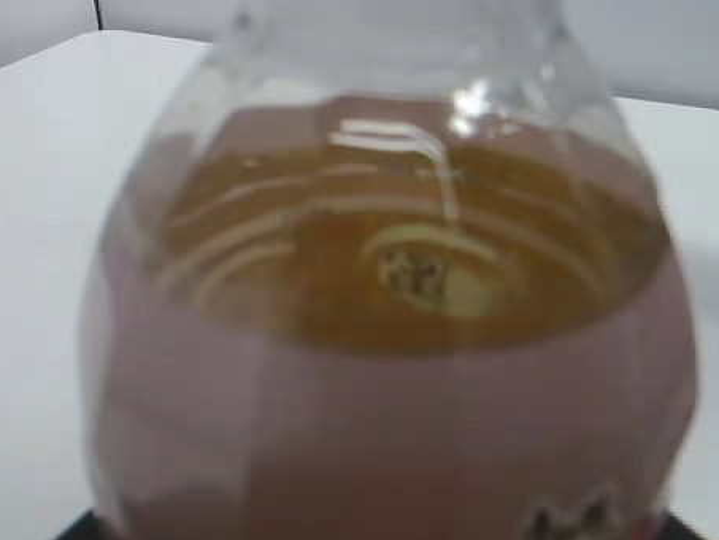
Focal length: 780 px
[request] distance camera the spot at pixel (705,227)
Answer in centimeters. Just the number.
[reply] 35.6
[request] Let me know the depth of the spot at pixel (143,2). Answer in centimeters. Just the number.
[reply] 57.1
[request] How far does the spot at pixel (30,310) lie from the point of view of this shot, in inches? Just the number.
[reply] 11.6
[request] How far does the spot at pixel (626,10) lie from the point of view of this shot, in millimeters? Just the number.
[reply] 465
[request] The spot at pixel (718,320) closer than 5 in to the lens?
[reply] No
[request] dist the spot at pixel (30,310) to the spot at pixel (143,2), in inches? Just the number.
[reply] 13.7
